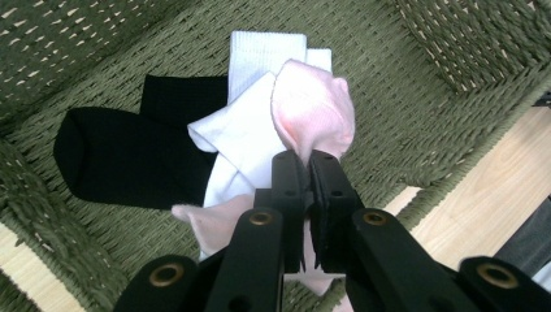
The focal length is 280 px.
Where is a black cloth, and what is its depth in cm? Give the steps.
Location: (133, 163)
Edges: (56, 140), (193, 143)
Apparent size = √((193 - 56)² + (143 - 140)²) = 137 px
Physical size ≈ 10.6 cm
Distance = focal length · physical size / apparent size = 280 · 10.6 / 137 = 21.7 cm
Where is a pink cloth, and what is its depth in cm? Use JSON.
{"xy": [312, 107], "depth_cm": 13.5}
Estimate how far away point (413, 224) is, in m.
0.171
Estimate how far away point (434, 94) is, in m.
0.305
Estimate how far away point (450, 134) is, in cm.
23.3
